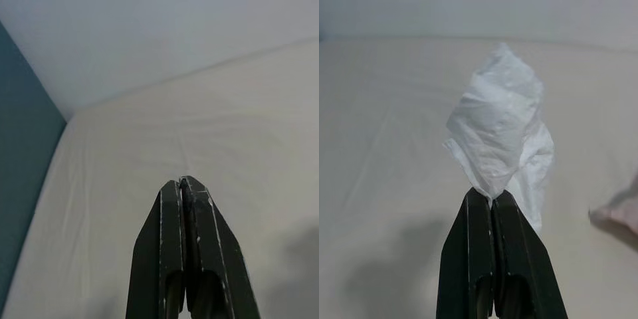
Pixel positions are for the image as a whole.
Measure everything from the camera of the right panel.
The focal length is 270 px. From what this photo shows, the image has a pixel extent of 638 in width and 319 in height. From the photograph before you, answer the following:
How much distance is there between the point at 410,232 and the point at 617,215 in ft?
0.844

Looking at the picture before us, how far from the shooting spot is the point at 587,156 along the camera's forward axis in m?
0.448

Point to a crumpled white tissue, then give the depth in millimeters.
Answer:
(502,130), 95 millimeters

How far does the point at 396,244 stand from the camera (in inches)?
13.72

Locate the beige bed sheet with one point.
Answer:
(350,154)

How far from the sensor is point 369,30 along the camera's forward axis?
0.816 metres

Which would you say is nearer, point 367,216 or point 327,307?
point 327,307

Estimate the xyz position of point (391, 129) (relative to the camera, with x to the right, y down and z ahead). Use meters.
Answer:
(-0.167, -0.058, 0.513)

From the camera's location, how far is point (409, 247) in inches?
13.56

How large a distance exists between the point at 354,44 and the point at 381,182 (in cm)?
58.1

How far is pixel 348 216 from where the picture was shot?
1.253 feet

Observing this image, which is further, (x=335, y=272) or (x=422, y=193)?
(x=422, y=193)

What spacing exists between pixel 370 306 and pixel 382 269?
1.63 inches

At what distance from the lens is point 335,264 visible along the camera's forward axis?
1.099ft

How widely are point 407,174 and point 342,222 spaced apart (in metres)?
0.118

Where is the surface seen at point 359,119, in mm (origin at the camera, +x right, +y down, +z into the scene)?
(-243, -80, 539)

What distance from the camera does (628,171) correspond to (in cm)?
42.5

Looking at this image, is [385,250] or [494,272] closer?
[494,272]

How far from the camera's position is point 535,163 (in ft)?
0.403
